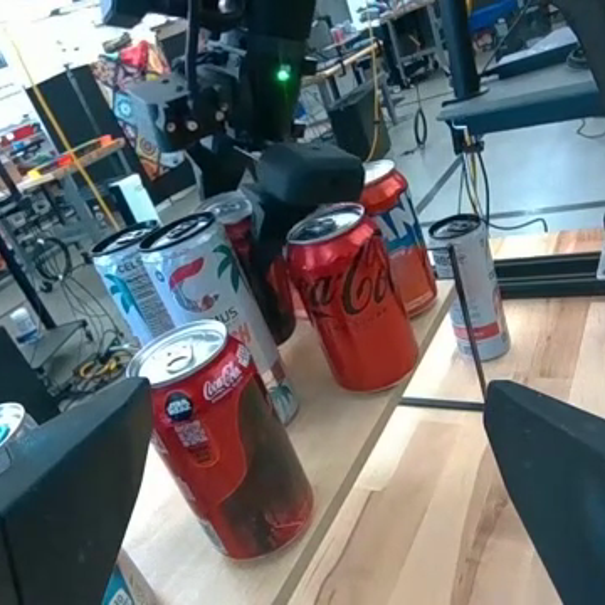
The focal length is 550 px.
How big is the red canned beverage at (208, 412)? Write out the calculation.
Physical size ~ 12.6 cm
Opposite edges: (171, 331), (270, 549)
Size in pixels = sqrt((270 - 171)**2 + (549 - 331)**2) = 239 px
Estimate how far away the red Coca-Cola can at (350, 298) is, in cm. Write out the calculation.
Physical size ~ 6.2 cm
Opposite edges: (307, 313), (393, 285)
Size in pixels = sqrt((393 - 307)**2 + (313 - 285)**2) = 90 px
Depth = focal length * physical size / size in pixels = 550 * 6.2 / 90 = 37.9 cm
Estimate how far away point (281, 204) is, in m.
0.359
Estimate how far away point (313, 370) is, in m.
0.439
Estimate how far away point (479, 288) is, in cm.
55.0
